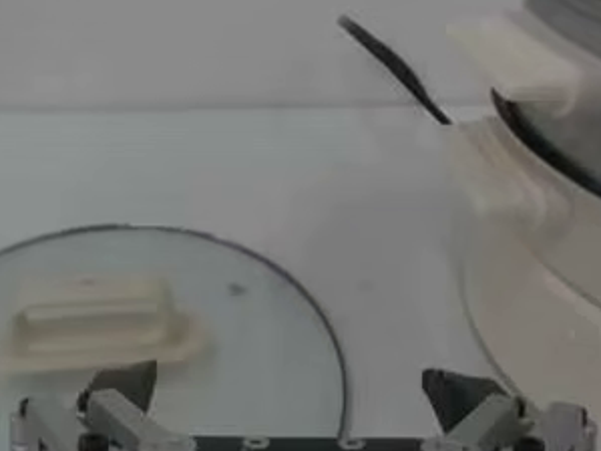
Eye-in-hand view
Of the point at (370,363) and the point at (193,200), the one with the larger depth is the point at (193,200).
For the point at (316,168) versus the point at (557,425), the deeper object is the point at (316,168).
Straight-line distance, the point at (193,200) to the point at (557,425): 39.5 cm.
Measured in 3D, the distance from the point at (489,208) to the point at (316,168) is 27.7 cm.
